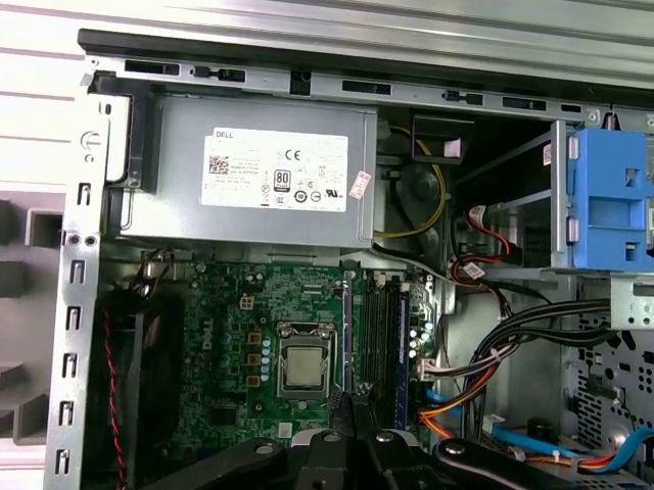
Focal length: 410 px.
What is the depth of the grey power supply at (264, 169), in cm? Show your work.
True size ≈ 11.6 cm
Opposite edges: (158, 164), (373, 176)
Apparent size = sqrt((373 - 158)^2 + (176 - 164)^2) = 215 px
Distance from the camera = focal length * true size / apparent size = 410 * 11.6 / 215 = 22.1 cm
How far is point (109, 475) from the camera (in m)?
0.20
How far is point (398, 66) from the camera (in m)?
0.21
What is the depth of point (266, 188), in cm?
21.9
